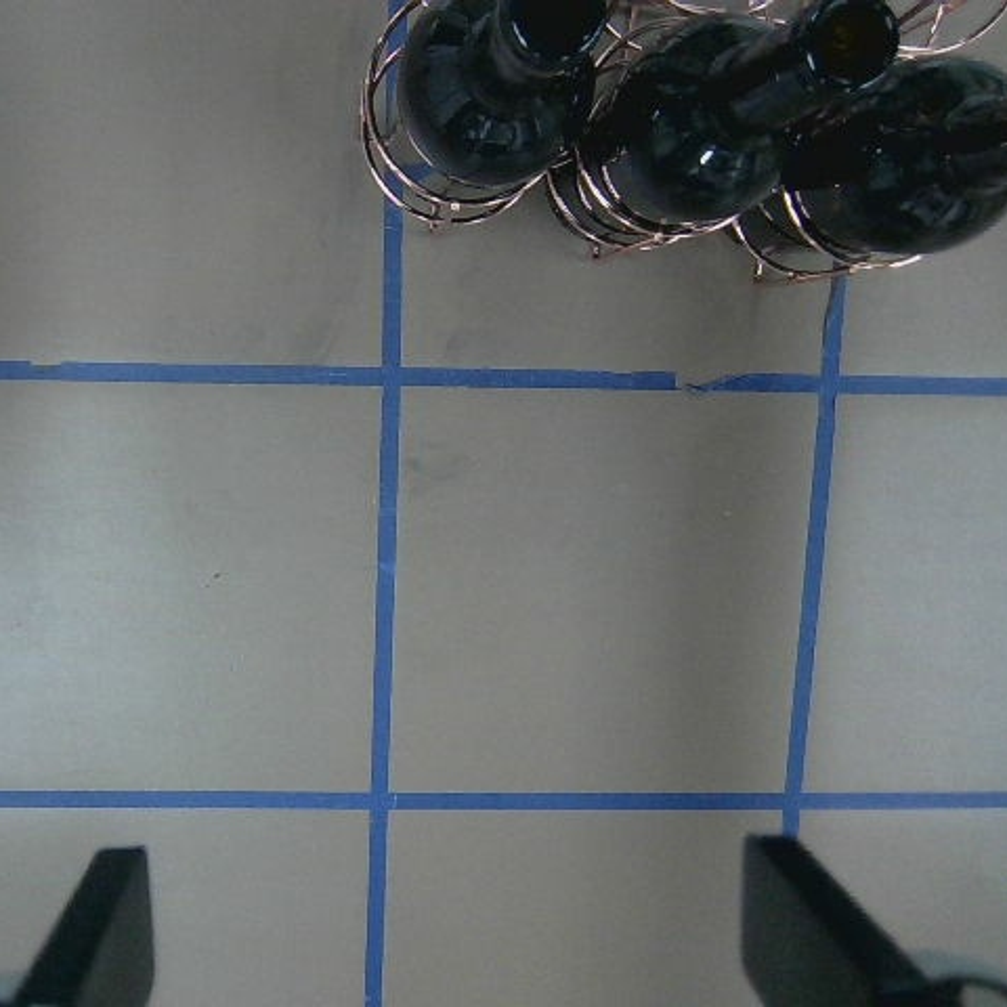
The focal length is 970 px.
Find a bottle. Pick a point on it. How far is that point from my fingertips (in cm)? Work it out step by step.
Where the fingertips would meet: pixel (441, 861), depth ≈ 16.0 cm
Bottle: pixel (496, 84), depth ≈ 32.1 cm
Ahead = object depth - fingertip depth = 32.1 - 16.0 = 16.1 cm
Right of the fingertips ≈ 2.9 cm
Down from the fingertips ≈ -19.7 cm
Total distance = sqrt(ahead^2 + right^2 + down^2) = sqrt(16.1^2 + 2.9^2 + (-19.7)^2) = 25.6 cm
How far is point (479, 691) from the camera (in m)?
0.545
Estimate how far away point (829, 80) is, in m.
0.266
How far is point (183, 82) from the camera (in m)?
0.493
